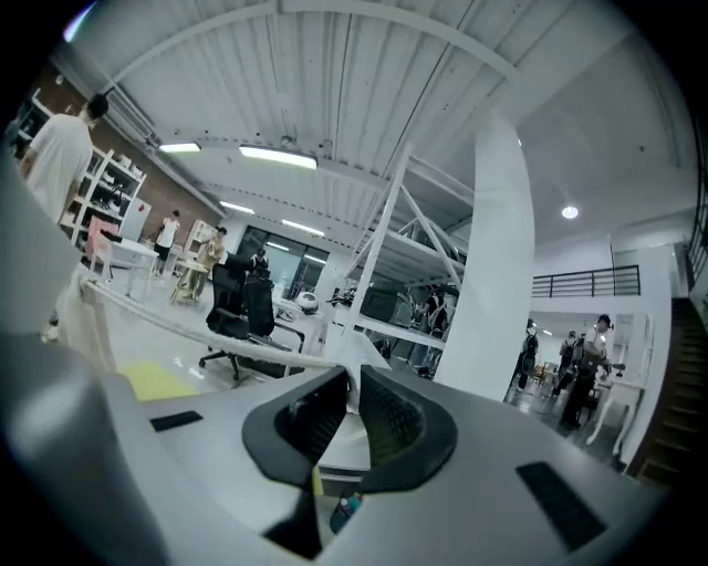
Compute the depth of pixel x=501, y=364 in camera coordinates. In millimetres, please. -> 478
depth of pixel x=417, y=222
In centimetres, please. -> 88
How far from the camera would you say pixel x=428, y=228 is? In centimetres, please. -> 73
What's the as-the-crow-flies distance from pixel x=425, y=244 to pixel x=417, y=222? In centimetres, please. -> 13
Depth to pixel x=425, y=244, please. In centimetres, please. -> 87
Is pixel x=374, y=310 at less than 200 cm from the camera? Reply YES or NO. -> YES.
